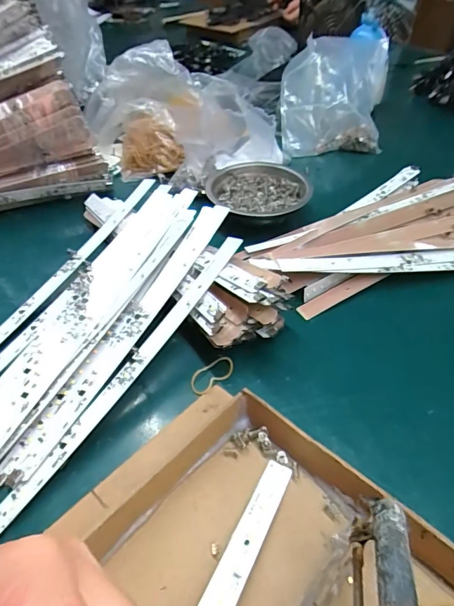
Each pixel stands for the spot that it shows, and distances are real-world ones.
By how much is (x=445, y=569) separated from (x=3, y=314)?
15.92 inches

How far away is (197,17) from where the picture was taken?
1.239 m

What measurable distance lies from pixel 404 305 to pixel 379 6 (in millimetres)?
1126

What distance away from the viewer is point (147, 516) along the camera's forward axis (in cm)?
26.8

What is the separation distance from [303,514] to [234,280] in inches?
7.00

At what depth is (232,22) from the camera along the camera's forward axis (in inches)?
44.30

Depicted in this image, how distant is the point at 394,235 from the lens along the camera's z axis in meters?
0.446

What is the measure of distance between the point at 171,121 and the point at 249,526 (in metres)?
0.525

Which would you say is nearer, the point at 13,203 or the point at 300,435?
the point at 300,435

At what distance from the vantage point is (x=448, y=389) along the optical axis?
0.340 meters

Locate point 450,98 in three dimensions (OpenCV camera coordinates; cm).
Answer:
(39.0, -35.7, 72.5)

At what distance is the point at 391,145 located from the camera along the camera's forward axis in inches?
30.26

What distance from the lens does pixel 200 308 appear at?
34.6 cm

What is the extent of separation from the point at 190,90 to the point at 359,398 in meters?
0.495

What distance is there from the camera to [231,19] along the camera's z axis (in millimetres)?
1127

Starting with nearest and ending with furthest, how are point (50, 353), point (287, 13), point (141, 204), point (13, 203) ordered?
point (50, 353), point (141, 204), point (13, 203), point (287, 13)

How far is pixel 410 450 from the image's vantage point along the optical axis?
30.0cm

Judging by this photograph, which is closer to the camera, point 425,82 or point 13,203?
point 13,203

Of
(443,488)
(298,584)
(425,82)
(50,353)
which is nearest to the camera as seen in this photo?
(298,584)

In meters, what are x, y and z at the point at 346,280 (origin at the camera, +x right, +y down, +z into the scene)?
(0.121, -0.023, 0.419)

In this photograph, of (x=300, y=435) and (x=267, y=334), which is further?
(x=267, y=334)

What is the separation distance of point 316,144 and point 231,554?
1.908ft

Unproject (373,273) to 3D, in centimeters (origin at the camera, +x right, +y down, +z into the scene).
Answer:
(14.7, -3.0, 41.7)
